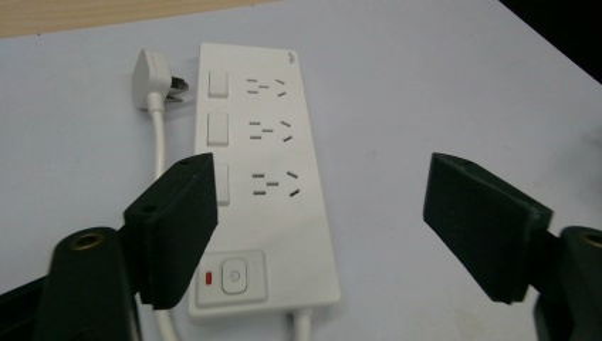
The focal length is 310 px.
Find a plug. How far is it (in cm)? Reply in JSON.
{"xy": [158, 87], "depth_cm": 22.2}
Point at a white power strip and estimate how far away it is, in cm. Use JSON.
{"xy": [266, 272], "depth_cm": 17.7}
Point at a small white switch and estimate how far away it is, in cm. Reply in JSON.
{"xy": [217, 76], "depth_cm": 24.4}
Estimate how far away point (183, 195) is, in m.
0.078
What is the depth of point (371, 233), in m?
0.232
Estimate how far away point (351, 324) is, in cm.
19.6
